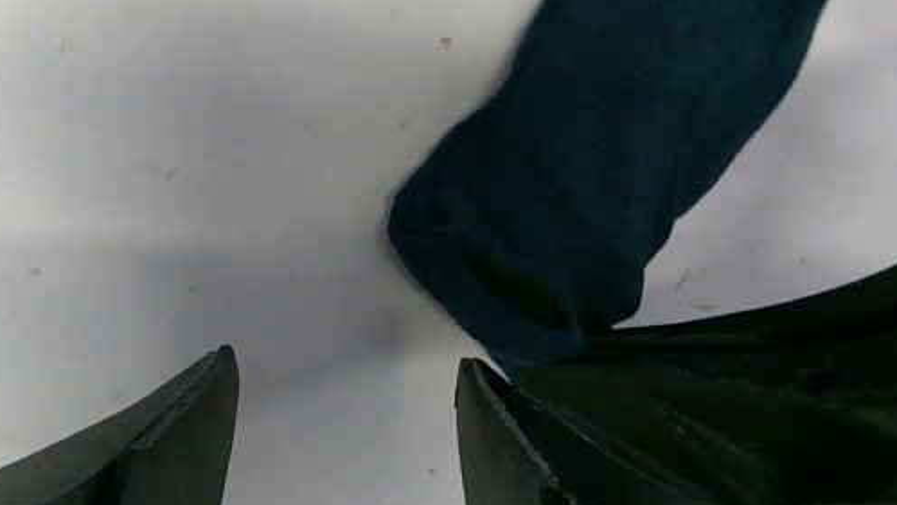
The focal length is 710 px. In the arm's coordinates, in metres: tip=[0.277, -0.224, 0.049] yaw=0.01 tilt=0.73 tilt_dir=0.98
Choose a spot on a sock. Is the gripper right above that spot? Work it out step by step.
Sock: at (669, 40)
Going straight down, the gripper lands at: (284, 314)
Error right in the image ≈ 0.112 m
Error up in the image ≈ 0.069 m
Image right, in the arm's axes = (cos(yaw), sin(yaw)) = (cos(0.01), sin(0.01)) = (1.000, 0.010)
Image up, in the arm's axes = (-sin(yaw), cos(yaw)) = (-0.010, 1.000)
Move = error right * image right + error up * image up = 0.112 * (1.000, 0.010) + 0.069 * (-0.010, 1.000) = (0.111, 0.070) m
Target = tip + move = (0.277, -0.224) + (0.111, 0.070) = (0.388, -0.154) m
Distance to move = sqrt(0.111^2 + 0.070^2) = 0.131 m
Lined up (within 0.02 m)? 0.131 >= 0.02, so no
